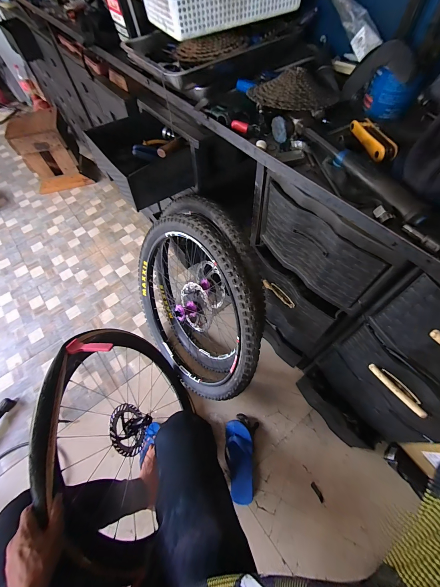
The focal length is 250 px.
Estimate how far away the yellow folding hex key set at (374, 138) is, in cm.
51.0
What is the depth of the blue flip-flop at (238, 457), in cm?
96.2
